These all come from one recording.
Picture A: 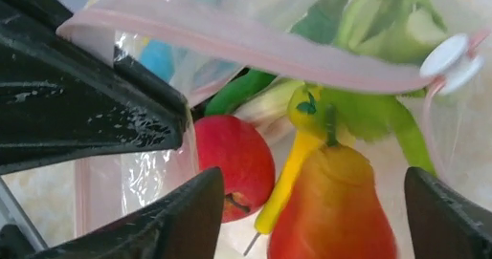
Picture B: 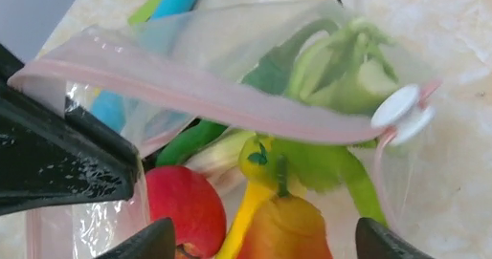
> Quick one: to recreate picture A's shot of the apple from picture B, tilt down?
yes
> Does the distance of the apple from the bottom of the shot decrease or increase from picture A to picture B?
decrease
